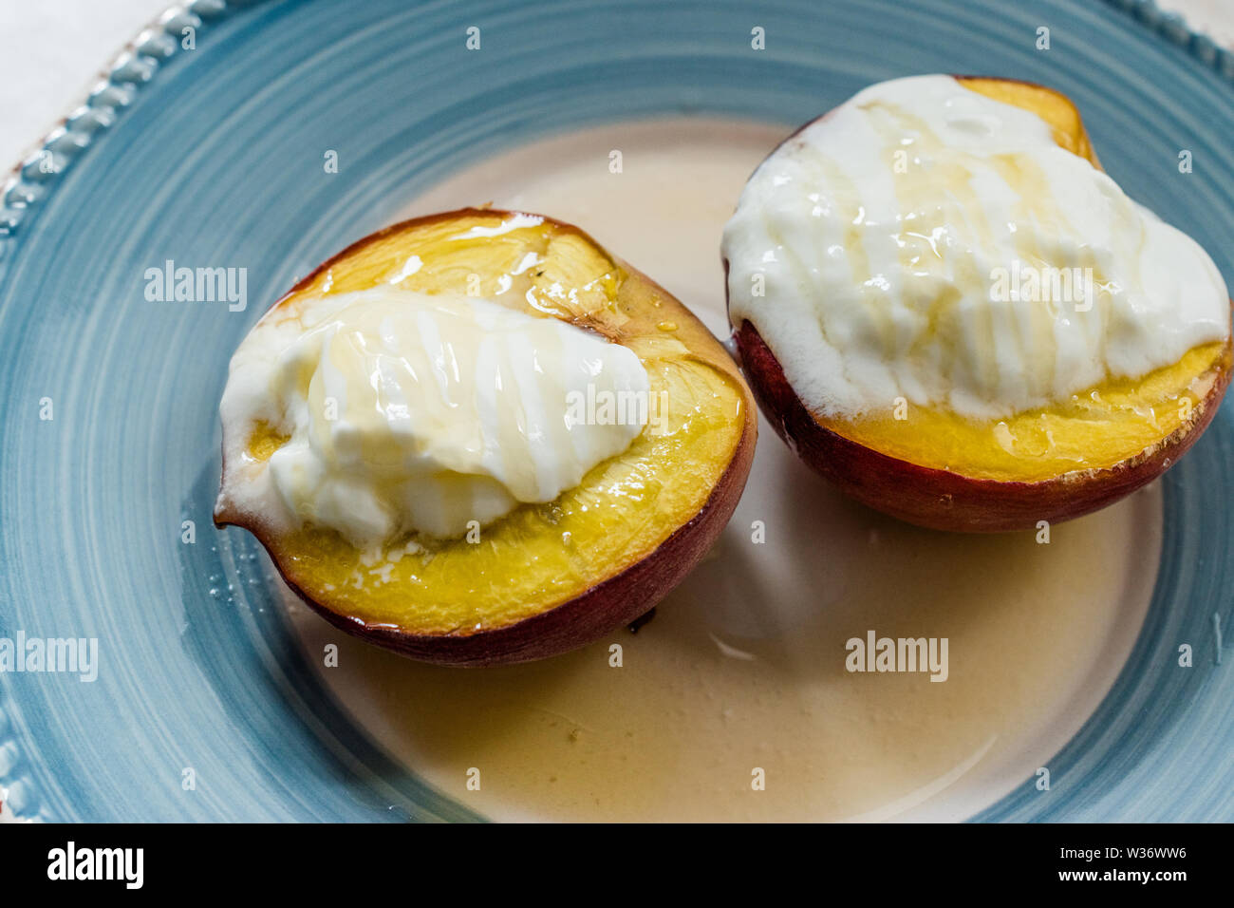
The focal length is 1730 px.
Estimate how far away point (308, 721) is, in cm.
25.2
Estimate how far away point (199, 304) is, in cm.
27.5
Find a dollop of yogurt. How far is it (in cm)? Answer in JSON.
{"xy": [957, 261], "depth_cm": 23.7}
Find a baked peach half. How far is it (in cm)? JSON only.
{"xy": [481, 439], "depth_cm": 22.4}
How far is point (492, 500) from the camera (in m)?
0.23
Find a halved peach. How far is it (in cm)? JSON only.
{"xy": [563, 535], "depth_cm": 22.9}
